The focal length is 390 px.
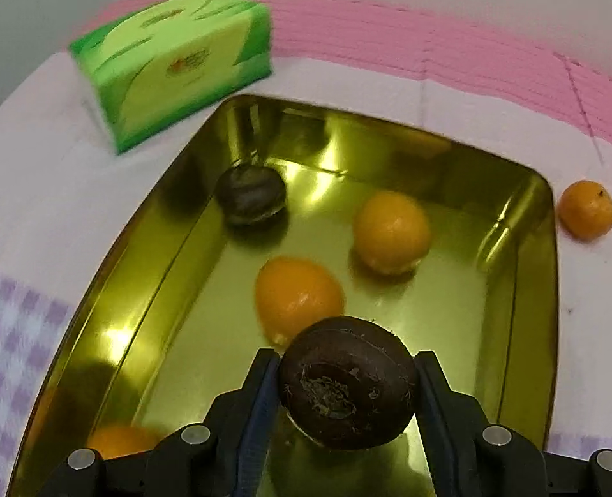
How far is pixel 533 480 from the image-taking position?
2.11 inches

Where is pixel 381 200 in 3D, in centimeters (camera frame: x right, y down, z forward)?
(3.5, -2.2, 17.7)

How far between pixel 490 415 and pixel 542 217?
9.8cm

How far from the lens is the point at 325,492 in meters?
0.139

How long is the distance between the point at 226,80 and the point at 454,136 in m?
0.165

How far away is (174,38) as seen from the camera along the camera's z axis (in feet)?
0.715

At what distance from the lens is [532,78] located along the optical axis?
0.971ft

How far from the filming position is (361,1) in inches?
14.45

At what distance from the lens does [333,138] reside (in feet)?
0.663

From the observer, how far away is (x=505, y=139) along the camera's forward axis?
248 millimetres

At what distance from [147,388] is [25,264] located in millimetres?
119

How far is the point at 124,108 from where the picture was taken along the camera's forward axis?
0.221 m

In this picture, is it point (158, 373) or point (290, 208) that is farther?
point (290, 208)

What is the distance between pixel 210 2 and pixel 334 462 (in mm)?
294

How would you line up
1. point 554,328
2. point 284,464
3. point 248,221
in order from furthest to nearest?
point 248,221
point 284,464
point 554,328

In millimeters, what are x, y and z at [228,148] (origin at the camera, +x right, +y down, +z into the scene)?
(-43, -55, 209)

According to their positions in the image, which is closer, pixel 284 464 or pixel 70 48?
pixel 284 464

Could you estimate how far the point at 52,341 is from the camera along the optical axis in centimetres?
17.2

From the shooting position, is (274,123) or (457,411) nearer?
(457,411)

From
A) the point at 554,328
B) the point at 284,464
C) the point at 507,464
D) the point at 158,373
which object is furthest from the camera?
the point at 158,373

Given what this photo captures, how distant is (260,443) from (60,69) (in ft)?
1.367

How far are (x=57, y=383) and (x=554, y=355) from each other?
7.34 inches

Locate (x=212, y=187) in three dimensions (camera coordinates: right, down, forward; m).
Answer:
(-0.051, -0.033, 0.208)
